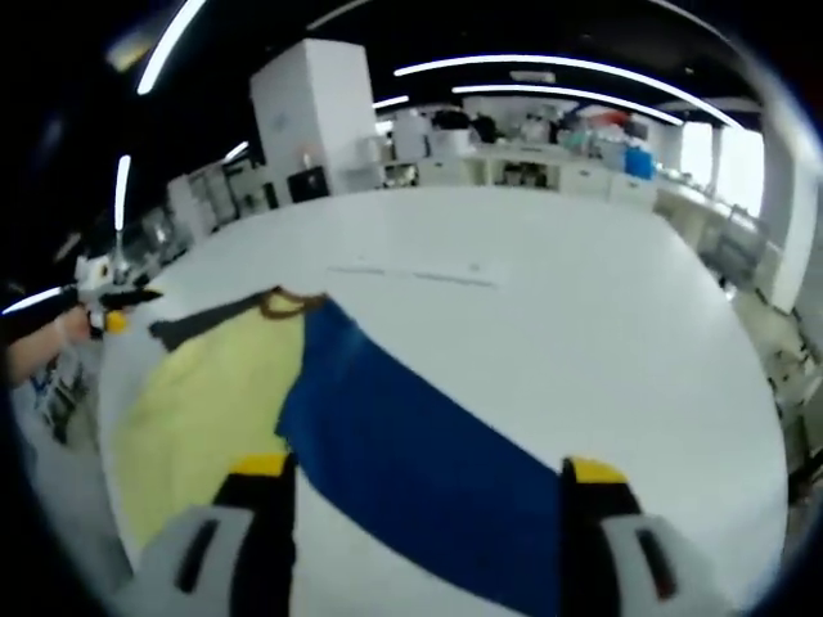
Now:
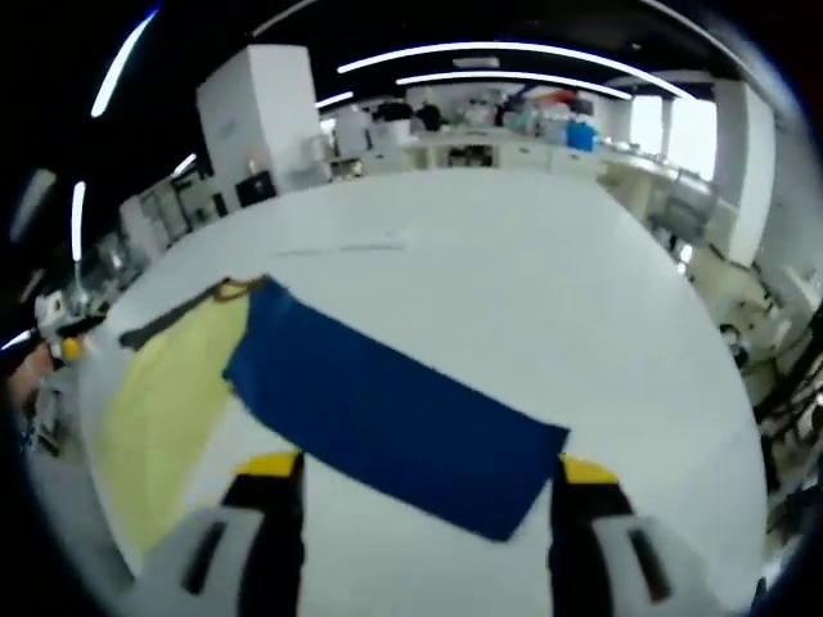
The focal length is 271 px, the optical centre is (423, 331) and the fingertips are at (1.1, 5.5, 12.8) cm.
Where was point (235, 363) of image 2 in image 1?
[288, 412]
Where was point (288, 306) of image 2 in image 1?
[359, 345]
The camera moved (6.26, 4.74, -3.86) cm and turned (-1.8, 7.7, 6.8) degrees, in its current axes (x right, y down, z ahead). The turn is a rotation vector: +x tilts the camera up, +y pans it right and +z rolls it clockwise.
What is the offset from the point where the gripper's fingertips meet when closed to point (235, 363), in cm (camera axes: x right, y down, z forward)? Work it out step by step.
Match in image 1: (288, 412)
Lens distortion: too large to triangulate
Depth by eye ≈ 24.1 cm
Right of the camera ≈ -20.3 cm
Down from the camera ≈ 3.4 cm
From the fingertips = (right, down, depth) - fingertips = (-20.3, 3.4, 24.1) - (1.1, 5.5, 12.8) = (-21.4, -2.1, 11.3) cm
Between the fingers? no
